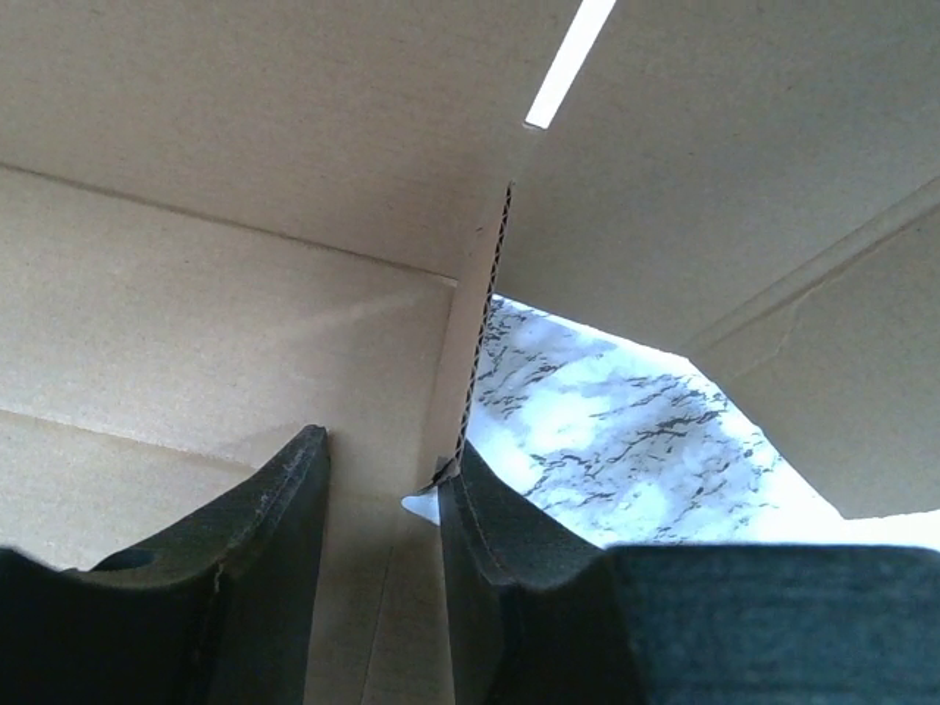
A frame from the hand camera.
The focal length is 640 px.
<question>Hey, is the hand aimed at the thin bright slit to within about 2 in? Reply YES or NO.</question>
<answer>NO.</answer>
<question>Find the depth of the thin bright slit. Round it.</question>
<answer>Roughly 4 in.</answer>
